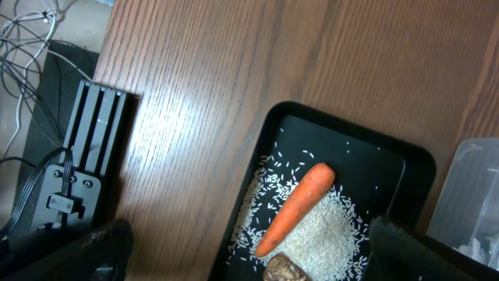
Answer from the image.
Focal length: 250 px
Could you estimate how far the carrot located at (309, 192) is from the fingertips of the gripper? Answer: The carrot is 197 mm away.
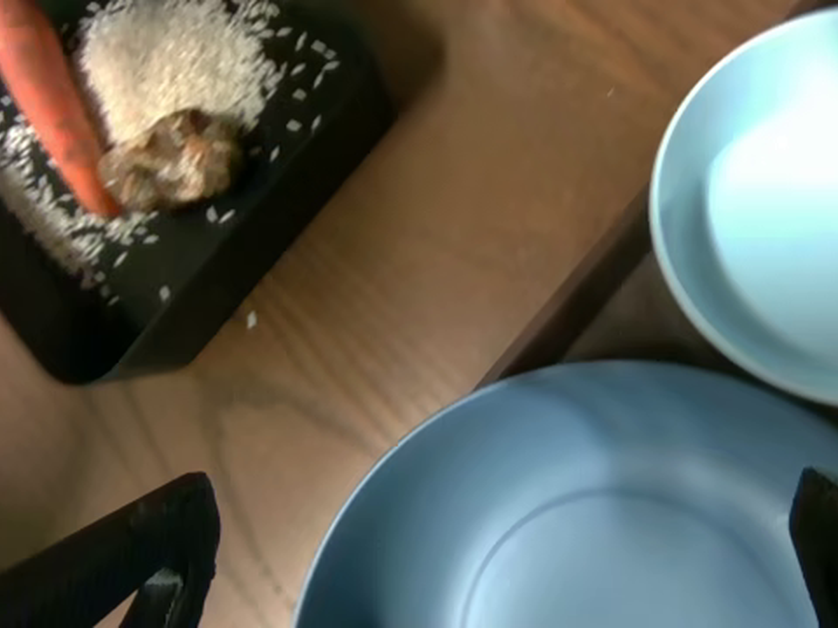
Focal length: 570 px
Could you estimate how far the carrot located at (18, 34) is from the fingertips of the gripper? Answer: The carrot is 346 mm away.
